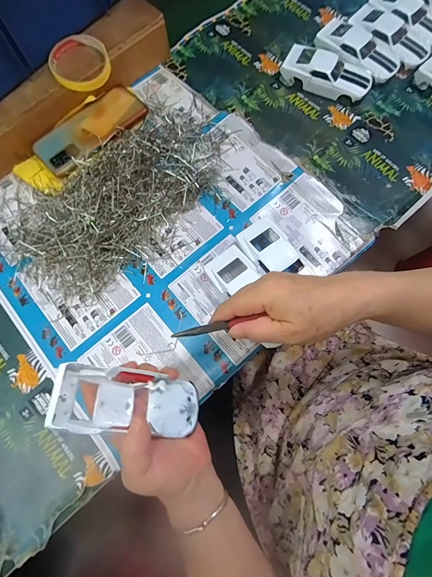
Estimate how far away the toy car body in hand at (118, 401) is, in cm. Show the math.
Edges: (50, 397), (198, 406)
Real span: about 13.5 cm
Span in pixels = sqrt((198 - 50)^2 + (406 - 397)^2) = 148 px
Focal length: about 310 px
Distance = focal length * real span / span in pixels = 310 * 13.5 / 148 = 28.3 cm
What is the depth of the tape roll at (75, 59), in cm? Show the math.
Edges: (47, 63), (110, 63)
Real span: about 8.6 cm
Span in pixels = 110 - 47 = 63 px
Distance = focal length * real span / span in pixels = 310 * 8.6 / 63 = 42.3 cm
